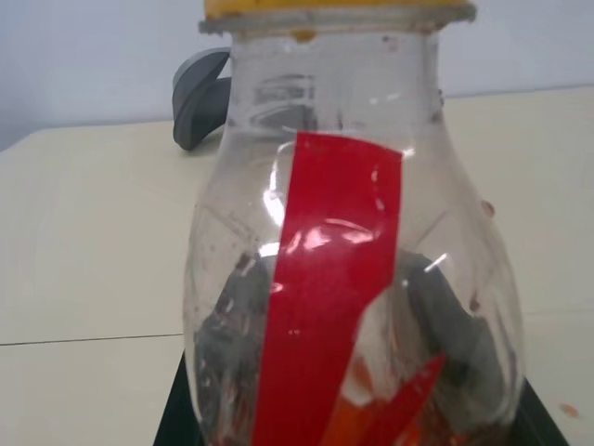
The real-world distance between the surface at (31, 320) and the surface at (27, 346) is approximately 2.3 cm.
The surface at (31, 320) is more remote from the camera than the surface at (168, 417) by 14.4 cm.
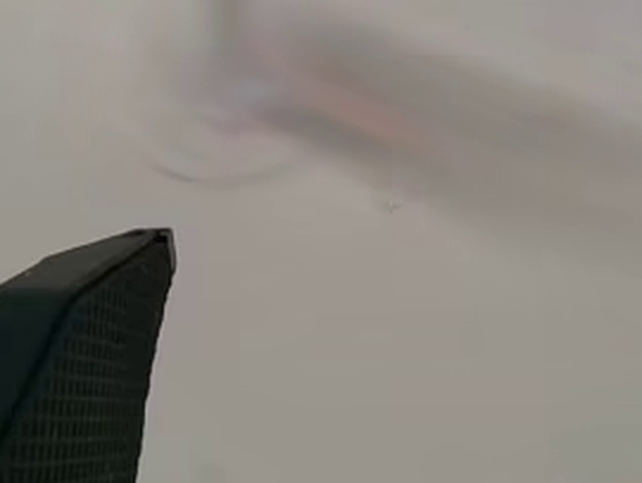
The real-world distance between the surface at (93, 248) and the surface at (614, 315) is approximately 19.2 cm.
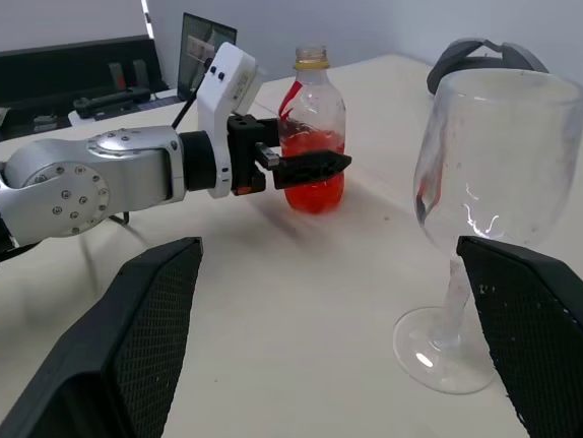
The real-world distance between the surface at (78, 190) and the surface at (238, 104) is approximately 13.2 cm.
